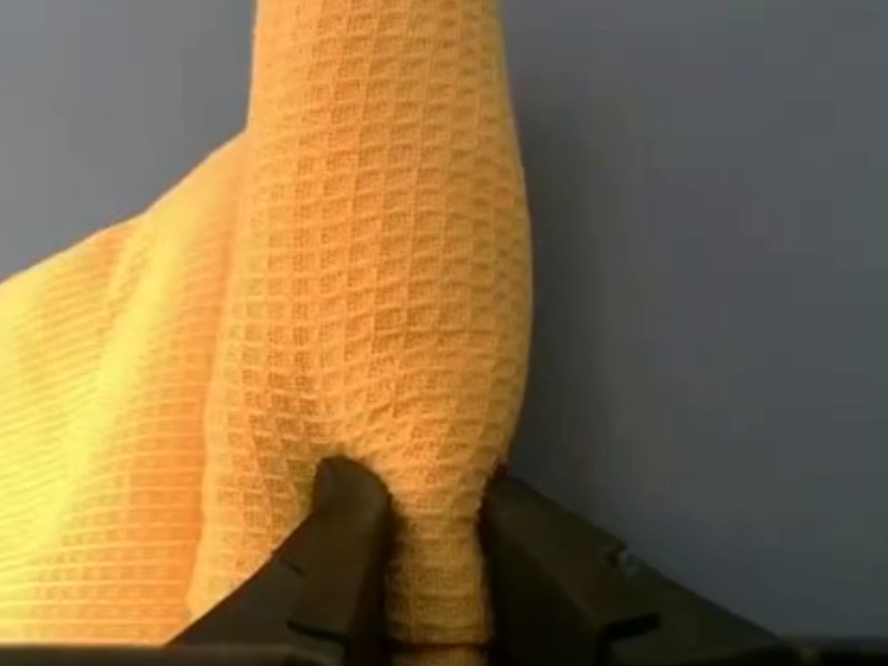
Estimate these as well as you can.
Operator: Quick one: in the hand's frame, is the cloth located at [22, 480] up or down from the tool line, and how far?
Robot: You'd move 2.6 cm down.
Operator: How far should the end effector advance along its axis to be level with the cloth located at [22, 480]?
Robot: 6.0 cm along the approach axis.
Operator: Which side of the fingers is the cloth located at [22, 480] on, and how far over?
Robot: 9.6 cm left, roughly.
